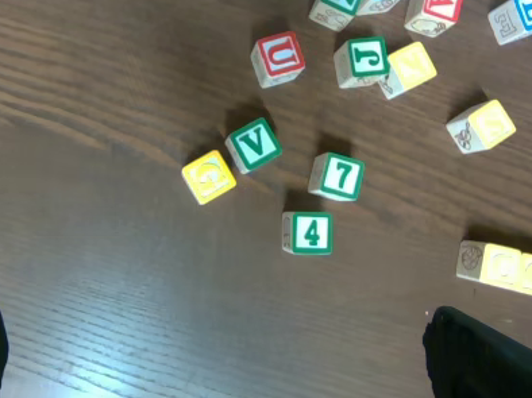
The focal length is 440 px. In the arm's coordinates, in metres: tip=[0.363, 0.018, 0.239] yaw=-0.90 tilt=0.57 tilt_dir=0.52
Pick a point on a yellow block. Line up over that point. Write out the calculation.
Yellow block: at (207, 176)
Going straight down, the gripper lands at: (178, 253)
Error right in the picture ≈ 0.019 m
Error up in the picture ≈ 0.058 m
Picture right, in the arm's axes = (cos(yaw), sin(yaw)) = (cos(-0.90), sin(-0.90)) = (0.622, -0.783)
Picture up, in the arm's axes = (-sin(yaw), cos(yaw)) = (0.783, 0.622)
Move = error right × picture right + error up × picture up = 0.019 × (0.622, -0.783) + 0.058 × (0.783, 0.622) = (0.057, 0.021) m
Goal = tip + move = (0.363, 0.018) + (0.057, 0.021) = (0.420, 0.039) m
Length of the move = √(0.057² + 0.021²) = 0.061 m
Lined up before moving (within 0.02 m)? 0.061 ≥ 0.02, so no
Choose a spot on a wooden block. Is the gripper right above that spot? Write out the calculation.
Wooden block: at (525, 14)
Going straight down, the gripper lands at: (178, 253)
Error right in the picture ≈ 0.270 m
Error up in the picture ≈ 0.193 m
Picture right, in the arm's axes = (cos(yaw), sin(yaw)) = (cos(-0.90), sin(-0.90)) = (0.622, -0.783)
Picture up, in the arm's axes = (-sin(yaw), cos(yaw)) = (0.783, 0.622)
Move = error right × picture right + error up × picture up = 0.270 × (0.622, -0.783) + 0.193 × (0.783, 0.622) = (0.319, -0.091) m
Goal = tip + move = (0.363, 0.018) + (0.319, -0.091) = (0.682, -0.073) m
Length of the move = √(0.319² + (-0.091)²) = 0.332 m
Lined up (within 0.02 m)? 0.332 ≥ 0.02, so no
